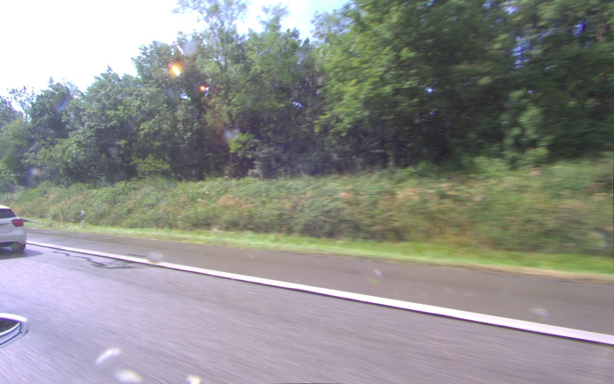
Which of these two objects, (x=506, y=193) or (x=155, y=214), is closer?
(x=506, y=193)

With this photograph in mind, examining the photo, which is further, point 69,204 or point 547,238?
point 69,204

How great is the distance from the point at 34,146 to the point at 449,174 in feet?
161

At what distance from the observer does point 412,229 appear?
10.6 metres

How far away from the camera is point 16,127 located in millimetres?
39377

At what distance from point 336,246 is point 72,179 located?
3787 cm

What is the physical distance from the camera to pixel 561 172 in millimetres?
10495

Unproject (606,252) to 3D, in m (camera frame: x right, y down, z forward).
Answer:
(7.51, 1.31, 7.88)

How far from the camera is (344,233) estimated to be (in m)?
11.7

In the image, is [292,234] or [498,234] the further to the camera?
[292,234]

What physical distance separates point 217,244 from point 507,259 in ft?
29.6

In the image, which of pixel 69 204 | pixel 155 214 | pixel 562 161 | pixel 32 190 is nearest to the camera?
pixel 562 161

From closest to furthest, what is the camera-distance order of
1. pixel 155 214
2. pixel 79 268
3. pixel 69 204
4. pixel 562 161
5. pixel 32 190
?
pixel 79 268, pixel 562 161, pixel 155 214, pixel 69 204, pixel 32 190

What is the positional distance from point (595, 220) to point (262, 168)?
52.4 feet

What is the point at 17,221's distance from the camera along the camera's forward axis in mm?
8962

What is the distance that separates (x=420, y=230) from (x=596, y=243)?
4384 millimetres

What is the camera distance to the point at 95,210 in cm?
2211

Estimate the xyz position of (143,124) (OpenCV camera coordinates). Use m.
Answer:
(-15.04, -6.43, 28.73)

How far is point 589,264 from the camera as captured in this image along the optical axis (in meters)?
7.69

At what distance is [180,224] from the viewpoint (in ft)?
54.4

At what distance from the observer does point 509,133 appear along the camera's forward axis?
40.4 ft

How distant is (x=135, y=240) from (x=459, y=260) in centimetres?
1128

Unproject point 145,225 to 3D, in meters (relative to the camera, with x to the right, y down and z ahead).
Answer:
(-9.47, 1.56, 18.40)
